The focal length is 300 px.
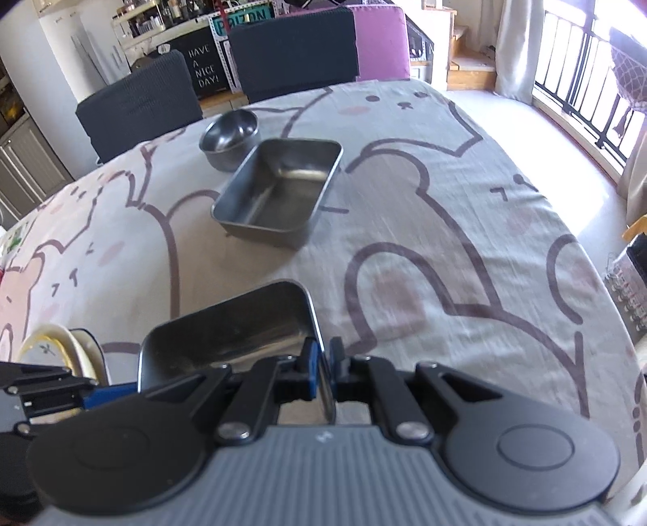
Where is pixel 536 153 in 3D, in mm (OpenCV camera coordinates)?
(1359, -771, 1446)

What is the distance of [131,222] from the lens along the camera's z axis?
0.360m

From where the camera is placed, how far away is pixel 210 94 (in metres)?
1.676

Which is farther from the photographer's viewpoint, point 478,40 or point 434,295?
point 478,40

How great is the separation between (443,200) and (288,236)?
17.5 centimetres

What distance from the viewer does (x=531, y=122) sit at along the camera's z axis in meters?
1.633

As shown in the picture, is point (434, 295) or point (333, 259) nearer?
point (434, 295)

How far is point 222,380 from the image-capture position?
0.081 meters

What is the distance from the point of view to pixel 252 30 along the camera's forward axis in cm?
65.2

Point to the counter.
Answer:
[425, 227]

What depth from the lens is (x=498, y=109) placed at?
5.665ft

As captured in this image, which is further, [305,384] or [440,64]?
[440,64]

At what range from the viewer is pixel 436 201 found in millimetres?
306

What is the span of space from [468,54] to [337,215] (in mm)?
2737

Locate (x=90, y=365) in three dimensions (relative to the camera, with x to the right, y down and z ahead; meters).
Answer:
(-0.206, 0.081, 0.198)

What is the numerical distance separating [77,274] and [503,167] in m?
0.607

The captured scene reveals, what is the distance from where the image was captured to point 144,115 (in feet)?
2.348

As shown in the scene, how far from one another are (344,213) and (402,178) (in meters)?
0.086
